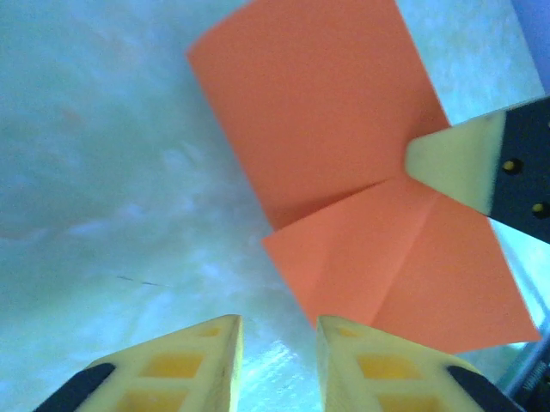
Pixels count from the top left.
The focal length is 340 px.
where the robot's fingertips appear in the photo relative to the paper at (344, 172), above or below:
below
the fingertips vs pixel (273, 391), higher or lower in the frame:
higher
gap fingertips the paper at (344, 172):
83 millimetres
